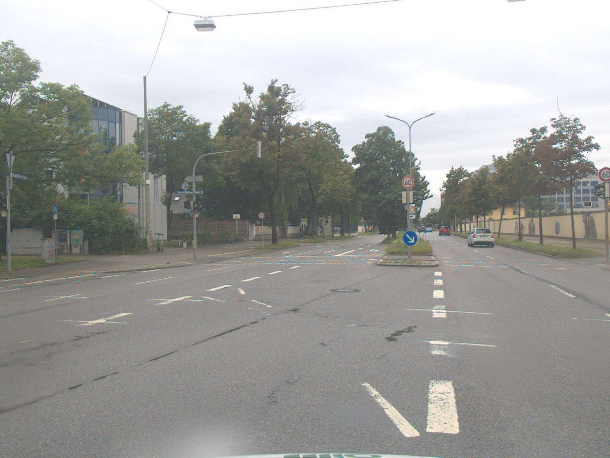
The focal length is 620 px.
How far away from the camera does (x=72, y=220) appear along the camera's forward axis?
40.2m

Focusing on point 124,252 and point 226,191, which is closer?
point 124,252

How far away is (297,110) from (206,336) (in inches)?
1744

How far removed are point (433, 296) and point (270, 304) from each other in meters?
3.67

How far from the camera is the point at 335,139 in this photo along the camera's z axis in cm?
7270

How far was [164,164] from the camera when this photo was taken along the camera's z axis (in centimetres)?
5097

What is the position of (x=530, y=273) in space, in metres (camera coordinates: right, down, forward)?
(7.58, 1.42, 20.77)

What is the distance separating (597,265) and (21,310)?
21226mm

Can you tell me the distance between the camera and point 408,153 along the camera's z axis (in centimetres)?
6204

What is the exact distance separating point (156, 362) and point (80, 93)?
24.6 metres

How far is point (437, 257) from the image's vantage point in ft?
98.9

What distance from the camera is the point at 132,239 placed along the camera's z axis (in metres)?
40.2

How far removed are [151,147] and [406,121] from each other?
20848 millimetres

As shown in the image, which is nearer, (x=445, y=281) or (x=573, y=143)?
(x=445, y=281)

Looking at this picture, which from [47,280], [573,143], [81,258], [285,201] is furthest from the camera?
[285,201]

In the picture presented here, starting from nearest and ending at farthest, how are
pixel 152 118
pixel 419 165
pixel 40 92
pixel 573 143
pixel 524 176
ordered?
pixel 40 92 → pixel 573 143 → pixel 524 176 → pixel 152 118 → pixel 419 165

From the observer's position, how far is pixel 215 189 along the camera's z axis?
69634mm

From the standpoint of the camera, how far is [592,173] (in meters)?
30.0

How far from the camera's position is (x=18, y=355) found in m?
7.93

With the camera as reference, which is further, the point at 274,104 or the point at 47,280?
the point at 274,104

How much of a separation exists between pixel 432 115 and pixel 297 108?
11152mm

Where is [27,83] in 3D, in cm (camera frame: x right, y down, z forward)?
(-1229, -614, 2714)

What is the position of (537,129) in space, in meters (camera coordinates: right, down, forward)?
(14.88, -6.08, 39.45)
